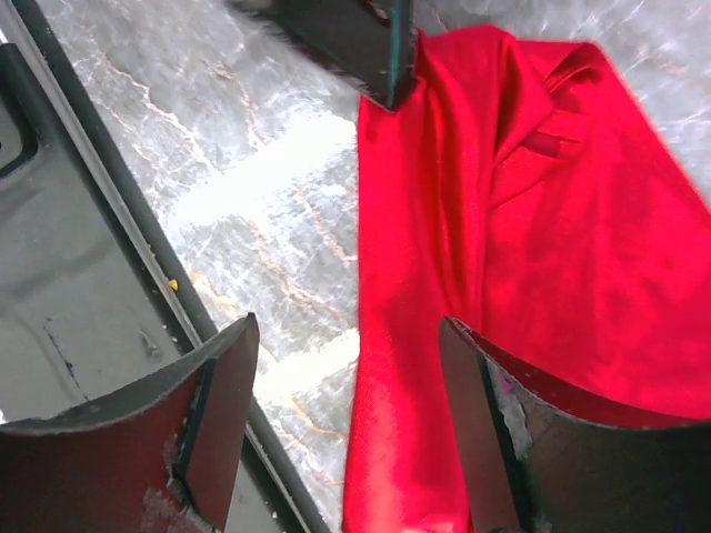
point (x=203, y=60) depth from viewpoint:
8 inches
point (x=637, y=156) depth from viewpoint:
7 inches
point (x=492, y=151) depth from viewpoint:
7 inches
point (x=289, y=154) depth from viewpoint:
8 inches
